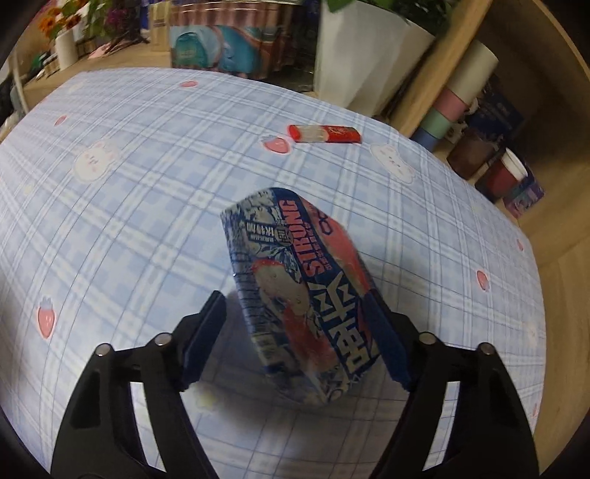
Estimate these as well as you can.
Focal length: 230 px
**What distance separates point (266, 319) from the camera? No need to be exact.**
88 mm, roughly.

**Depth comparison between point (176, 252) and point (180, 347): which is farther?**
It would be point (176, 252).

**What's the depth of point (249, 184) in this frame? No need to be exact.**
It's about 174 mm away.

**How far apart are point (176, 252) and point (180, 347) in real space, point to point? No need to be exact.**
~81 mm

